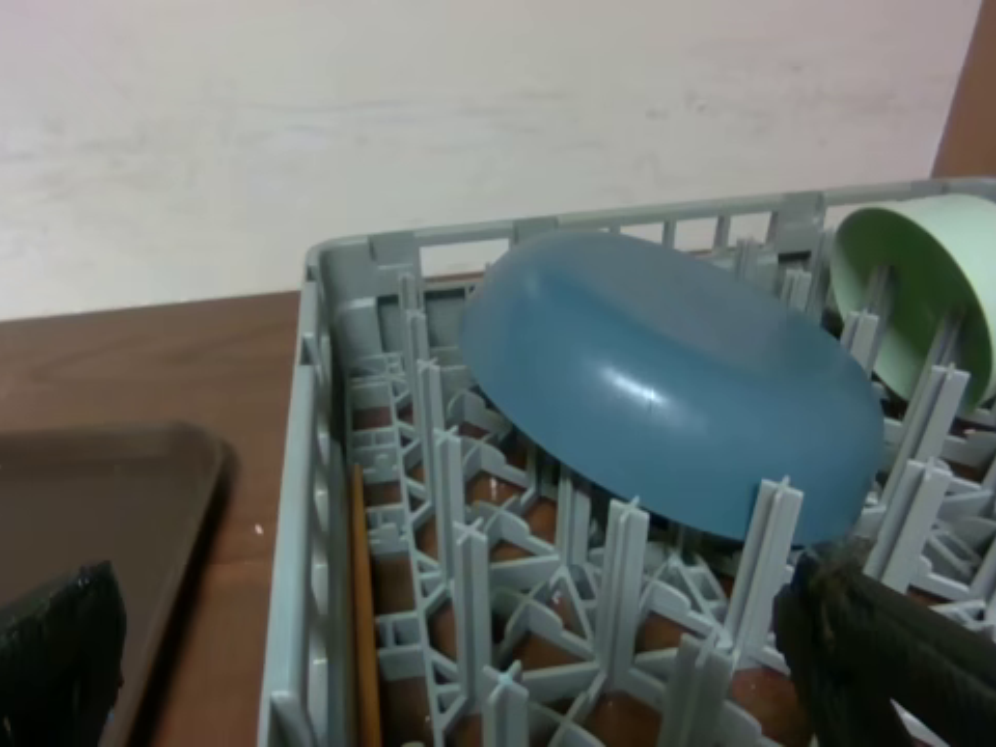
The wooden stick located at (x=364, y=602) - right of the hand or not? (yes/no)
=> no
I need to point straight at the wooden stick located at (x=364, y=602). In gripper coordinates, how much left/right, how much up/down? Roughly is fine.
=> Move the gripper 1 in left and 5 in down.
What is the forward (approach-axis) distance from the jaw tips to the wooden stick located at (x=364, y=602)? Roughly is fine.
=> Looks like 5 in.
